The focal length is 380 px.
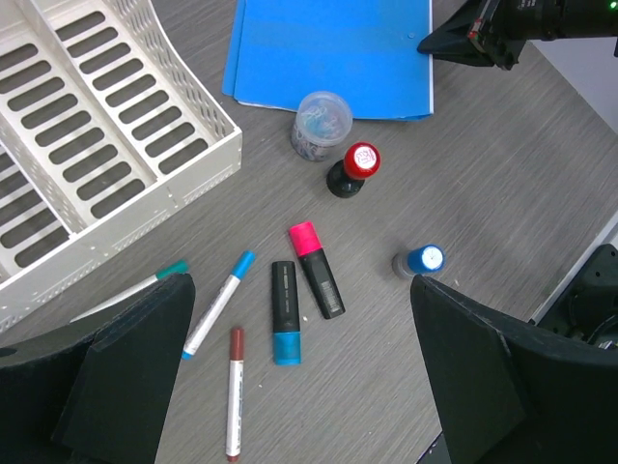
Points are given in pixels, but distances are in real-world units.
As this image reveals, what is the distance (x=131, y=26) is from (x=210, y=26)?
0.294ft

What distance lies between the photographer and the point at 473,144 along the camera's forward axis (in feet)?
1.62

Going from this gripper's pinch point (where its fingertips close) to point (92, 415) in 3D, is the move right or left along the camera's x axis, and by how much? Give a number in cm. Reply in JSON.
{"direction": "left", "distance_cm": 4.3}

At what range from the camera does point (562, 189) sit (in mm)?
506

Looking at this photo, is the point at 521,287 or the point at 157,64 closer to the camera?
the point at 157,64

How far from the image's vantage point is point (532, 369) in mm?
69

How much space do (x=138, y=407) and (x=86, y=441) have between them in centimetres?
2.4

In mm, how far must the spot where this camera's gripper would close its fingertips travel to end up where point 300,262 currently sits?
262

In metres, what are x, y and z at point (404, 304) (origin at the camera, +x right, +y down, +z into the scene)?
(0.106, 0.080, 0.428)

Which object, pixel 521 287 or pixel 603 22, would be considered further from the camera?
pixel 521 287

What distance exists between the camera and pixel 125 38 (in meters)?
0.42

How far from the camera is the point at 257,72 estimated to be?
44.6cm

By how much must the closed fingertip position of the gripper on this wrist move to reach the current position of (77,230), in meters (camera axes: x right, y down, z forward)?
(-0.196, -0.021, 0.173)

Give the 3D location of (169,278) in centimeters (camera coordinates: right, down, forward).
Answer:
(-4.8, 1.5, 13.0)

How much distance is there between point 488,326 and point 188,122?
1.308ft

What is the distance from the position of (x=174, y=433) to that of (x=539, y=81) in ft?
2.10

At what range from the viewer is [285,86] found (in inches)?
17.70

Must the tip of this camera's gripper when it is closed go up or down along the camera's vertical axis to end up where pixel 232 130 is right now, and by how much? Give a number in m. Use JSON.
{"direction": "up", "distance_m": 0.113}

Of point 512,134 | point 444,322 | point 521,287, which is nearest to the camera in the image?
point 444,322

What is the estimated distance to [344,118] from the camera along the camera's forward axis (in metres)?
0.41

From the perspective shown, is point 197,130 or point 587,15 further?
point 197,130

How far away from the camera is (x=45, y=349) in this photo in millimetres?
73

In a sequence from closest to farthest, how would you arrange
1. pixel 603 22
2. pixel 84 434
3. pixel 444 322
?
pixel 84 434 → pixel 444 322 → pixel 603 22

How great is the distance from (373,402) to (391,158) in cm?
28.0

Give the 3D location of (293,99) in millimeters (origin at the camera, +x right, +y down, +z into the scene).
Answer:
(-20, -160, 449)

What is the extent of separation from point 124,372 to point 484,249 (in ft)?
1.49

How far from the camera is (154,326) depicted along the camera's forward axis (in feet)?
0.36
